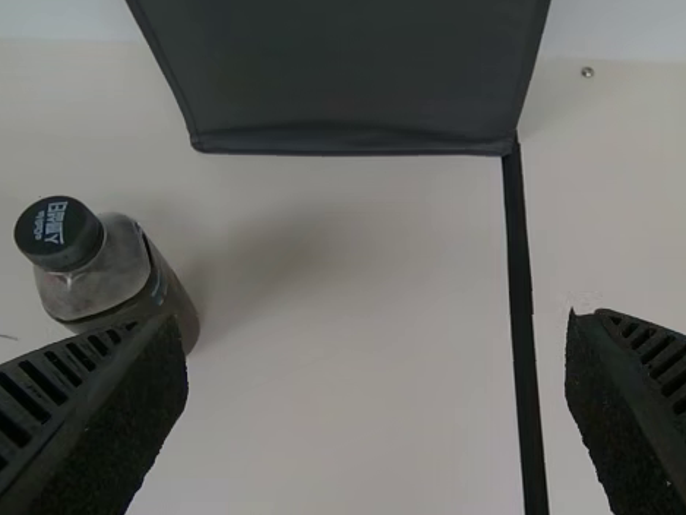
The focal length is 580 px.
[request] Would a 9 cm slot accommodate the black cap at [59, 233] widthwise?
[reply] yes
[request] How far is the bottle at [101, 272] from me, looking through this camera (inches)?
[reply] Estimated at 12.8 in.
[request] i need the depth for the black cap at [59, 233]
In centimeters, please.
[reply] It's 30.1 cm away.
